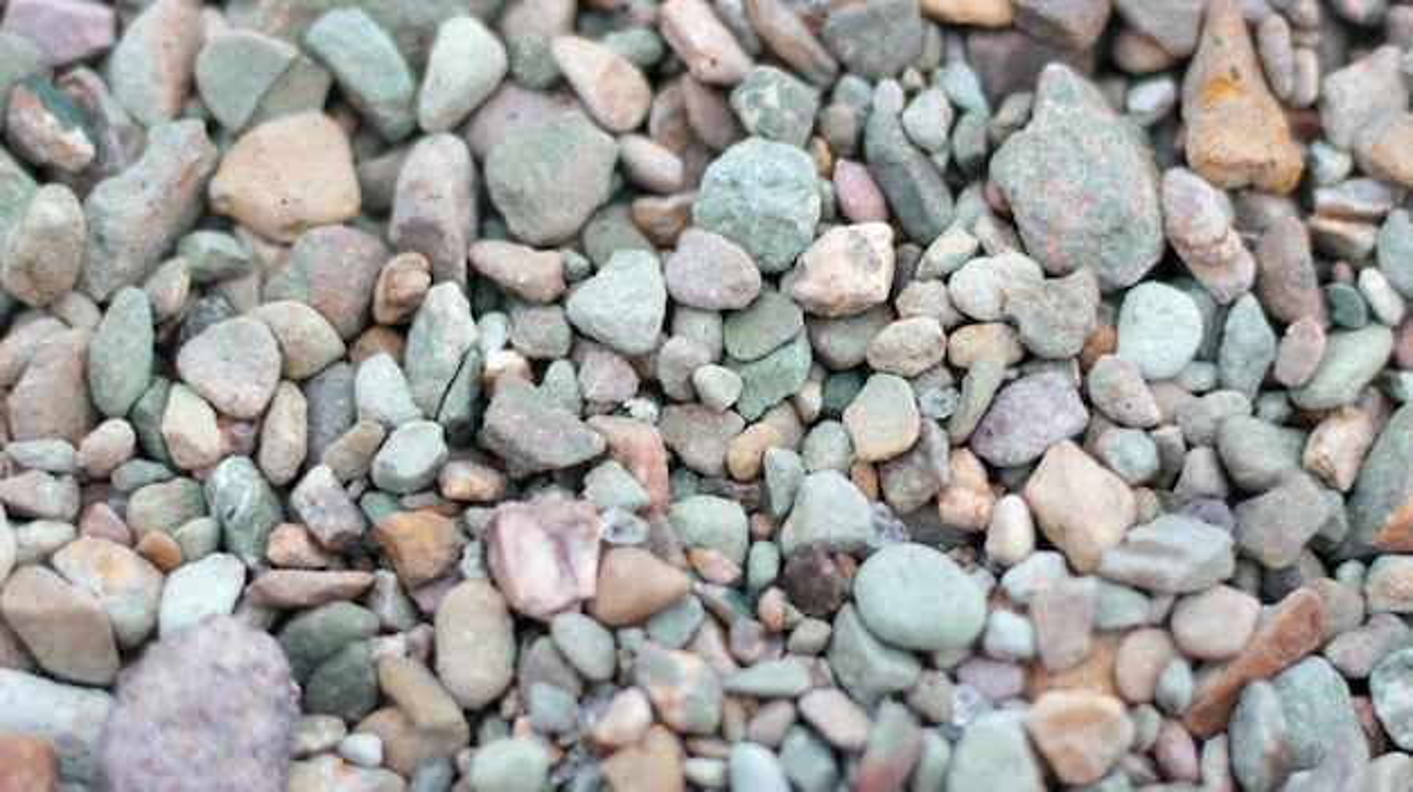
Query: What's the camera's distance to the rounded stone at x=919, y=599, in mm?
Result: Roughly 321 millimeters.
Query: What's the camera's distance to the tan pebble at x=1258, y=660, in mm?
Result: Roughly 328 millimeters.
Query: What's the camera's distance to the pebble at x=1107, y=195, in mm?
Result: Roughly 359 millimeters.
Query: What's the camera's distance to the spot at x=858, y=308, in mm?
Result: Roughly 354 millimeters.
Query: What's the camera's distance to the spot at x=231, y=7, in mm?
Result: Roughly 393 millimeters.
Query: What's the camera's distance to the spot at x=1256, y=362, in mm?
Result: Roughly 358 millimeters.
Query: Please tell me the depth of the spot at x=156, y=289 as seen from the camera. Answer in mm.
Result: Roughly 357 millimeters.
